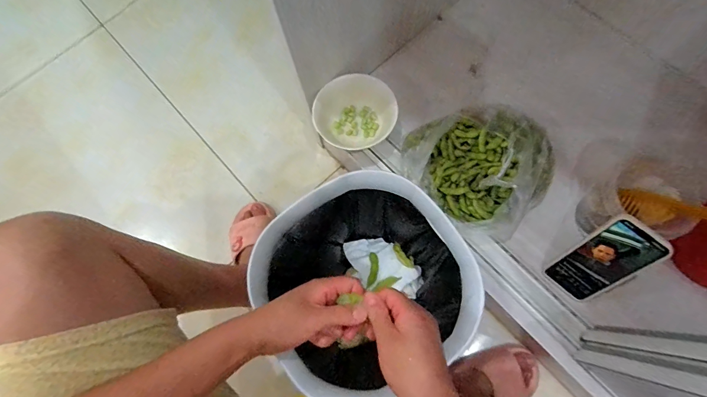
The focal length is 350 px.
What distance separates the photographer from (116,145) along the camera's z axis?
860mm

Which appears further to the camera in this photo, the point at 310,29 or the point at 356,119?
the point at 356,119

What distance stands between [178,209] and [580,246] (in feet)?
2.653

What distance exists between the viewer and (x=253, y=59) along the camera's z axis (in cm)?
91.2

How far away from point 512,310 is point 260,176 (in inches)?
23.52

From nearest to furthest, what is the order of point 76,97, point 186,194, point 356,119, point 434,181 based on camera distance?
1. point 434,181
2. point 356,119
3. point 186,194
4. point 76,97

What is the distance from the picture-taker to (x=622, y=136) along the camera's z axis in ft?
2.261

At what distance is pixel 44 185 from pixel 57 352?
27.87 inches

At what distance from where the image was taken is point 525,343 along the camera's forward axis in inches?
26.58

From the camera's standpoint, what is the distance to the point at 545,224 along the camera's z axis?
62.1cm

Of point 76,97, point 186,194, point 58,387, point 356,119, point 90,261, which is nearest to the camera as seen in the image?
point 58,387

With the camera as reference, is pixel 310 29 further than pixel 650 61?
No

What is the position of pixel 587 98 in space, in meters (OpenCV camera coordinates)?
(0.496, -0.212, 0.738)

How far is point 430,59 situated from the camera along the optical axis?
0.743 metres

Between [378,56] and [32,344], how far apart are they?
0.667m

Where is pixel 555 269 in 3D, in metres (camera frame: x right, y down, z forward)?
(0.332, 0.117, 0.573)

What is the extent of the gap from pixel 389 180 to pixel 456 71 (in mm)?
387

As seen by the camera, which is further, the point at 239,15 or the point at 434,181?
the point at 239,15

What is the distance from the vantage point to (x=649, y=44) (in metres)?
0.669

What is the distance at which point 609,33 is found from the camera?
2.326 feet

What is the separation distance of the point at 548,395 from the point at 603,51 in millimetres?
684

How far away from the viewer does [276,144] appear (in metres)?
0.841

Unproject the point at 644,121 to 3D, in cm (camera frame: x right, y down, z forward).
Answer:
(55.9, -14.7, 67.0)
